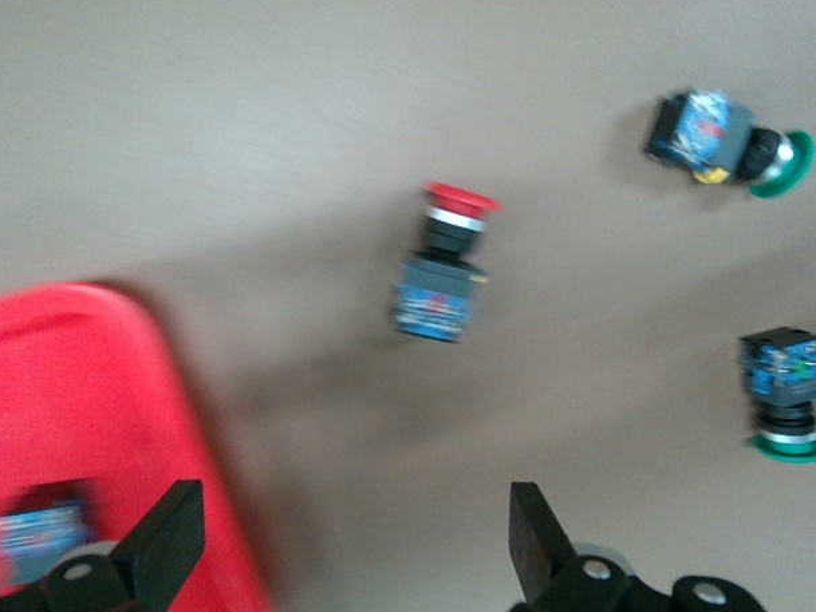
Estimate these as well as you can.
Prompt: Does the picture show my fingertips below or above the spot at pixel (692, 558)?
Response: above

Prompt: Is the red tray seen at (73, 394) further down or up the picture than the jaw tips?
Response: up

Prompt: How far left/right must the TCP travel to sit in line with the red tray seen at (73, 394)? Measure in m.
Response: left: 0.158

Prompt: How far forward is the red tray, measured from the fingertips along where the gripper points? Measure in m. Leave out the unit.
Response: 0.108

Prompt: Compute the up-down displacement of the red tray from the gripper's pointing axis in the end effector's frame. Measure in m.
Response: up: 0.001

